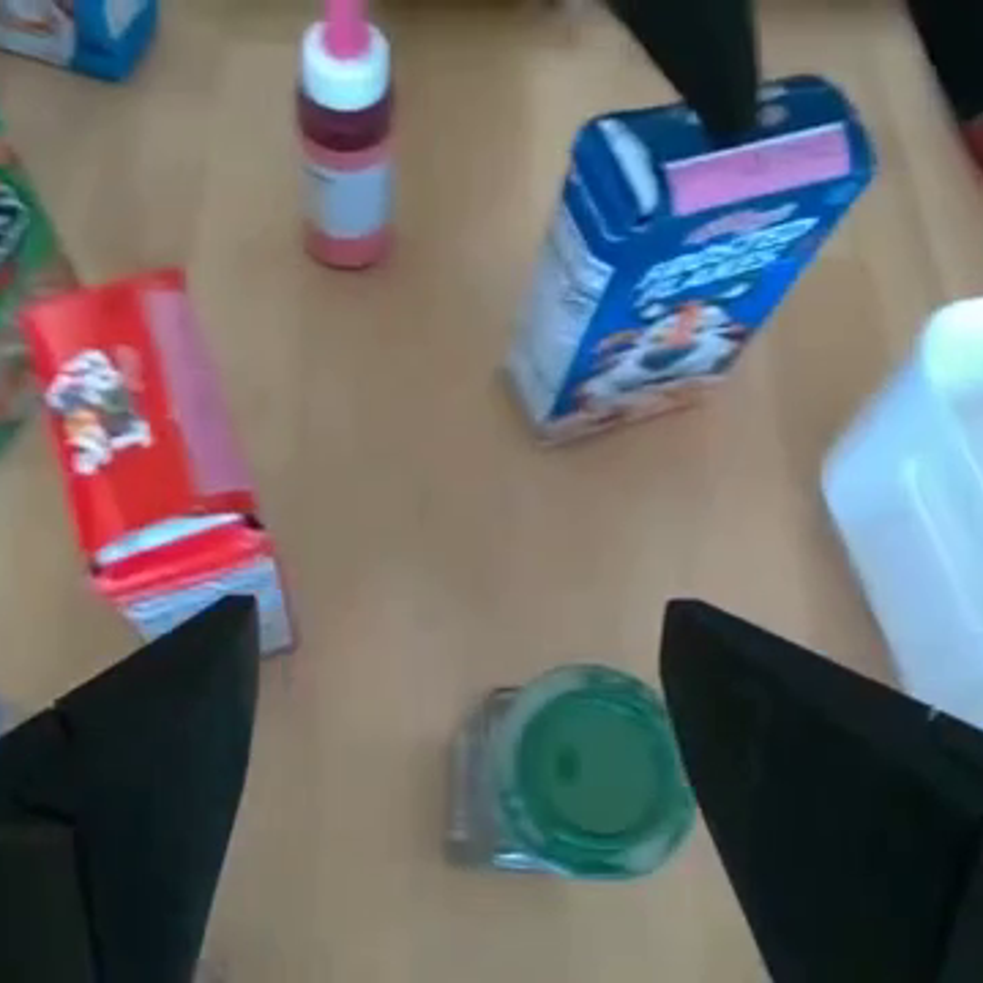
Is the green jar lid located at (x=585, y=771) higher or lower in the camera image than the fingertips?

The green jar lid located at (x=585, y=771) is lower in the camera image.

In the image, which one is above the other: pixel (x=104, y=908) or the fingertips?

The fingertips appear above pixel (x=104, y=908) in the image.

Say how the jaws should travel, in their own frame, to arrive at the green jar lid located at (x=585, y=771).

Move the gripper 3.1 cm right, 6.6 cm down and 5.8 cm forward.

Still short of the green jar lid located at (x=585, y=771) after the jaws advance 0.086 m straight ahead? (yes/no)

No.

